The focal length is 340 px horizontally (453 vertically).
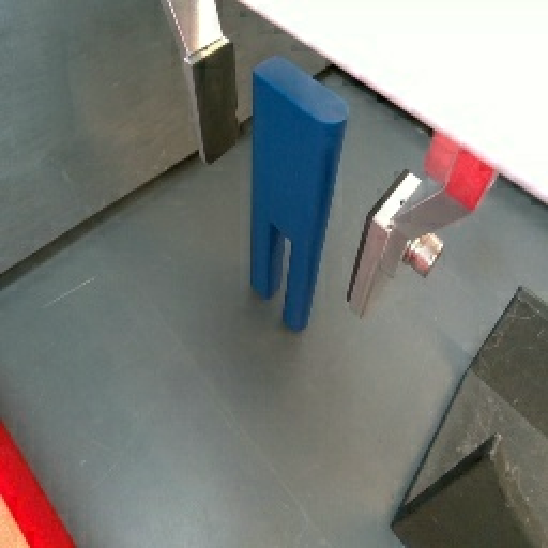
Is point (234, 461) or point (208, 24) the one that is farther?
point (234, 461)

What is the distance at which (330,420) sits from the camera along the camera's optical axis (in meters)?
0.165

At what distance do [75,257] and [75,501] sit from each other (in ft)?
0.358

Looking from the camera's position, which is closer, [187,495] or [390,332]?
[187,495]

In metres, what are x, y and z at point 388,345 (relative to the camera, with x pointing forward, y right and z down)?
(0.187, 0.068, 0.030)

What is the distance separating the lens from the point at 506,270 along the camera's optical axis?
0.220 m

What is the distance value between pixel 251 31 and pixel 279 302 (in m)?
0.180

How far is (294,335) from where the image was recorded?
7.38 inches

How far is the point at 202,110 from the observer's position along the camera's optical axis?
13.8cm

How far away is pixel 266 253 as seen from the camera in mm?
175

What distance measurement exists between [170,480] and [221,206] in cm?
13.6

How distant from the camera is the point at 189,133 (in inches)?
9.69

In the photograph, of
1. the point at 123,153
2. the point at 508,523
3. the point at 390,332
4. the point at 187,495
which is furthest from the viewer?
the point at 123,153

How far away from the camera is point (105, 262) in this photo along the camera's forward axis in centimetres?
20.5

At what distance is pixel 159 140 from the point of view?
234 millimetres

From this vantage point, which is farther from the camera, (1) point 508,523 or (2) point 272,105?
(2) point 272,105

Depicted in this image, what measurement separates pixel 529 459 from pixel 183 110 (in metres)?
0.256

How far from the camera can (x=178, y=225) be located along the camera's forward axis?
0.223 metres

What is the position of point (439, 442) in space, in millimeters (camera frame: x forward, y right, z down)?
(156, 81, 59)

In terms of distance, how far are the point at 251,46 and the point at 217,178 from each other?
94 mm

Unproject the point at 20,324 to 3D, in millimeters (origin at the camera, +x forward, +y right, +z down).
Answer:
(181, -135, 21)

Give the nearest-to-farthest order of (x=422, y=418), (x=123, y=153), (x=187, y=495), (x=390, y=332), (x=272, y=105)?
(x=272, y=105), (x=187, y=495), (x=422, y=418), (x=390, y=332), (x=123, y=153)

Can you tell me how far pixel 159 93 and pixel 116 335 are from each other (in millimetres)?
131
